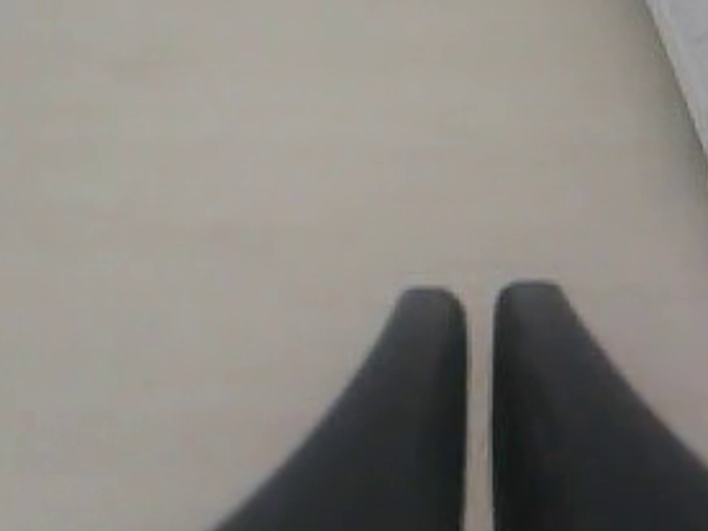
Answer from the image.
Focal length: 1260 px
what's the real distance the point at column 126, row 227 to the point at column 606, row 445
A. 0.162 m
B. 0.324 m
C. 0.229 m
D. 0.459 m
B.
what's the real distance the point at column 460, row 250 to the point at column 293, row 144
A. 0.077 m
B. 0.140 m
A.
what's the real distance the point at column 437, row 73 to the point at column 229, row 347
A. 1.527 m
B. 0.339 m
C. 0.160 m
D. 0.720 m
C.
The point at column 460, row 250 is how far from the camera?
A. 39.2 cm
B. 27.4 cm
A.
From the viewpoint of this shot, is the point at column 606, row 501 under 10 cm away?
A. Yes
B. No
A.
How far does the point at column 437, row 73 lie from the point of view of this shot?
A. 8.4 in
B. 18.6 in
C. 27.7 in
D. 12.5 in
B.
